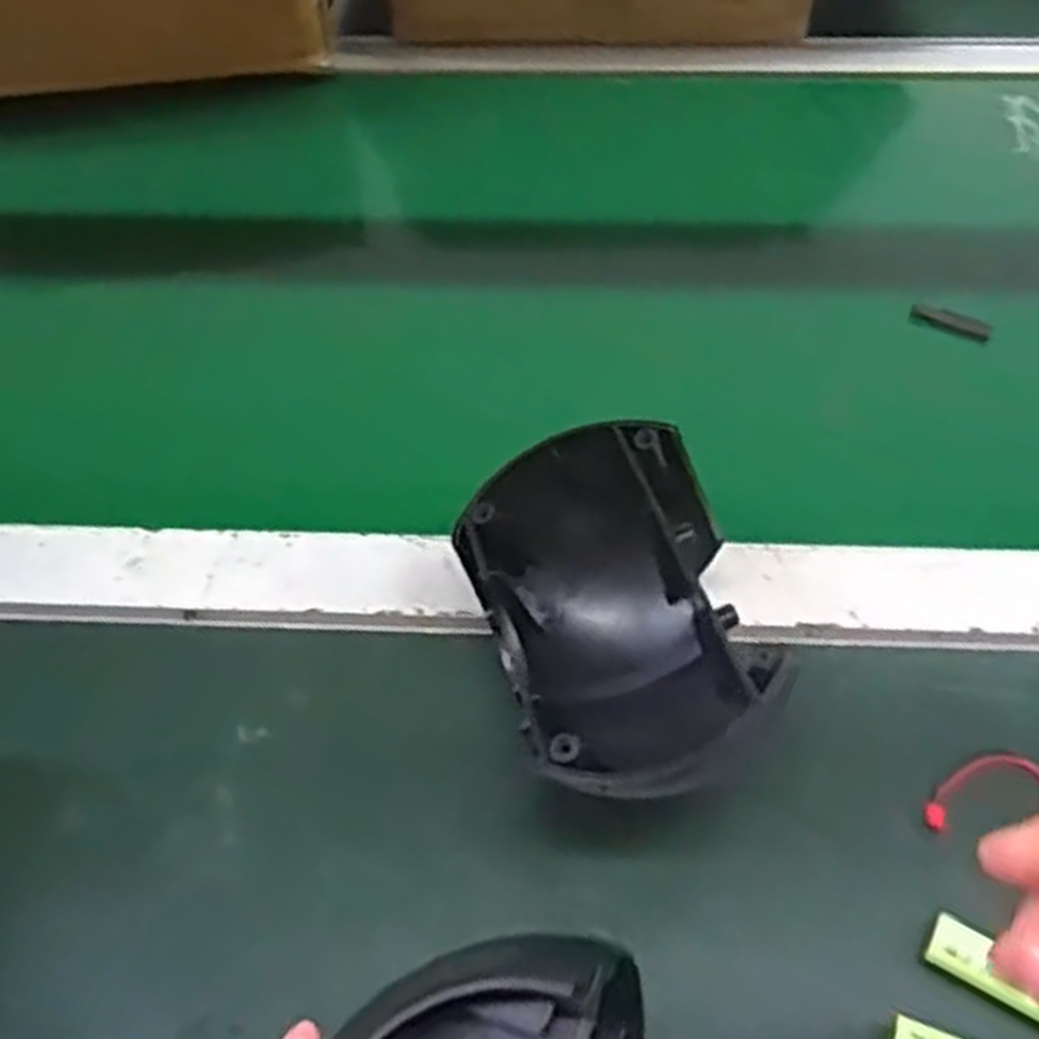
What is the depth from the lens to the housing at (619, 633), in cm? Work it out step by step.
Edge pixels: (536, 444), (696, 788)
Physical span across the line of sight ≈ 13.5 cm
Apparent span = √((696 - 536)² + (788 - 444)²) = 379 px
Focal length ≈ 1090 px
Depth = focal length × physical span / apparent span = 1090 × 13.5 / 379 = 38.8 cm
